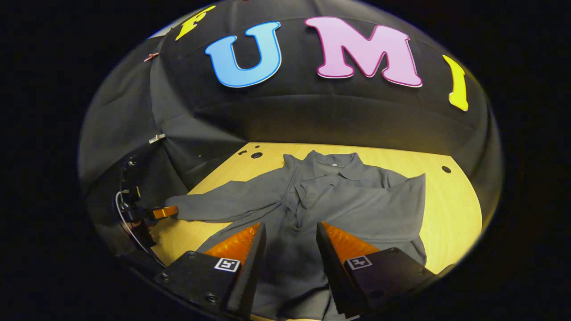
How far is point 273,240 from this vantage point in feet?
0.83

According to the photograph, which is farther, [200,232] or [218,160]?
[218,160]

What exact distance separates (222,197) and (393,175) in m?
0.53

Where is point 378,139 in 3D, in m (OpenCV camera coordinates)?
(0.376, -0.113, 0.491)

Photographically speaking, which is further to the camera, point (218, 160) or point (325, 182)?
point (218, 160)

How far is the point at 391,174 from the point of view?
0.35 metres

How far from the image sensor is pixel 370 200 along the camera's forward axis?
302mm

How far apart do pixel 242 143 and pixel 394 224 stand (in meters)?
0.78

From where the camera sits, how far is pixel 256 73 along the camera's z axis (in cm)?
40.3

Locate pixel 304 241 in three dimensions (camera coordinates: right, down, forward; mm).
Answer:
(36, 172, 241)

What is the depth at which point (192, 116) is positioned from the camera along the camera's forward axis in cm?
62.2

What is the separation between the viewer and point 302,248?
22.8cm

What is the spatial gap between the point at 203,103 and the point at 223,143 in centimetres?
29.0

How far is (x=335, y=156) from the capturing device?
1.682 feet

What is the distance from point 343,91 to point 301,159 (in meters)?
0.33

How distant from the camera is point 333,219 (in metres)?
0.28

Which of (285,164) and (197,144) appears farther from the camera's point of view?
(197,144)

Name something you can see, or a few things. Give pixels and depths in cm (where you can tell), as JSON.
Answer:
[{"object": "grey garment", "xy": [330, 209], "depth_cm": 29.8}, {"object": "pale wooden worktop", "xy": [450, 200]}]
